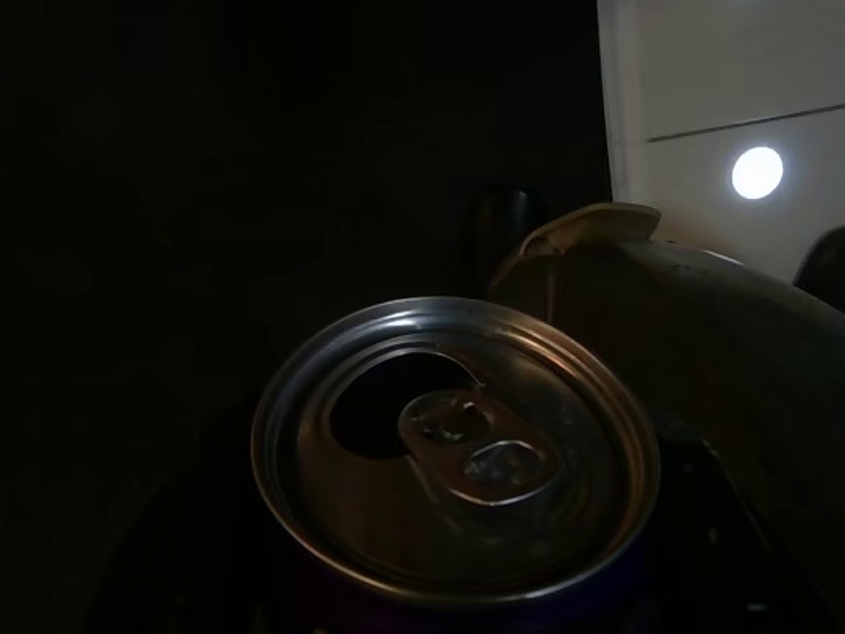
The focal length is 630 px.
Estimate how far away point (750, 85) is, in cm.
51.2
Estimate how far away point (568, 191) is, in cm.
51.8
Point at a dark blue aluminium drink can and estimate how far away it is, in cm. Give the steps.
Location: (454, 462)
Opposite edges: (271, 510), (651, 510)
Apparent size = 651 - 271 = 380 px
True size: about 4.2 cm
Depth = focal length * true size / apparent size = 630 * 4.2 / 380 = 7.0 cm
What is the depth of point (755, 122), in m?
0.52
